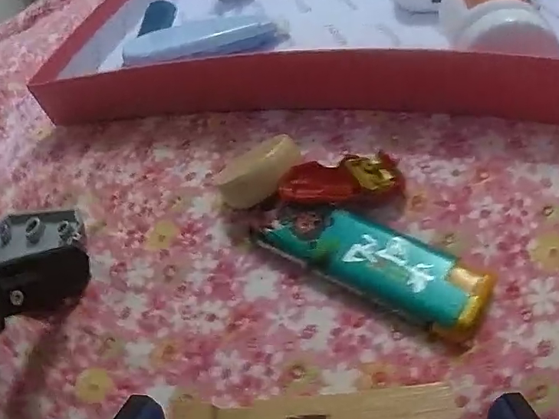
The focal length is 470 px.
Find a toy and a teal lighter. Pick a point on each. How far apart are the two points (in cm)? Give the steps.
Toy: pixel (427, 406), depth: about 11.4 cm
Teal lighter: pixel (389, 267), depth: about 13.4 cm
Gap in the image plane: about 3.6 cm
Depth gap = 13.4 - 11.4 = 2.0 cm
Distance = sqrt(gap in the image plane^2 + depth gap^2) = sqrt(3.6^2 + 2.0^2) = 4.1 cm
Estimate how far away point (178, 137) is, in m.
0.196
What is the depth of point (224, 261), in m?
0.158
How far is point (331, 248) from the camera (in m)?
0.141
